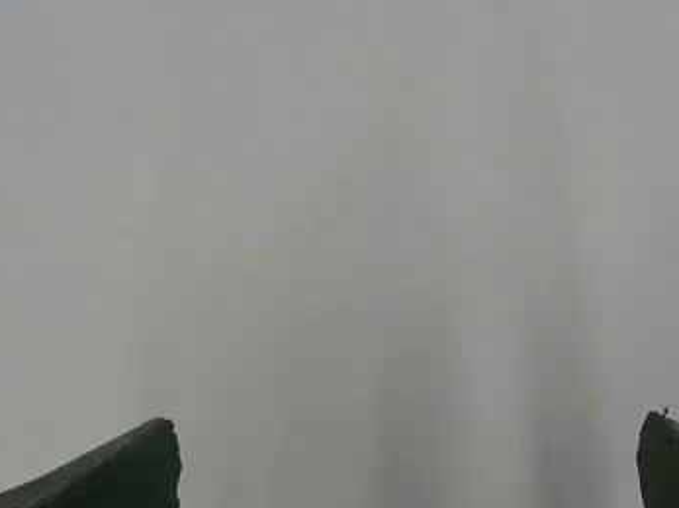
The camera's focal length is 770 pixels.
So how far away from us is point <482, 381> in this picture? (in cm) 25.0
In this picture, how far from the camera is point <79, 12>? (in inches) 14.3
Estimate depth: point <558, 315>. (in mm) 253
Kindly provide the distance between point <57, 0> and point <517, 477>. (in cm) 29.0
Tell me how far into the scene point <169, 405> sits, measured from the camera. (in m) 0.275
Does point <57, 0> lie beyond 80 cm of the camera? No.
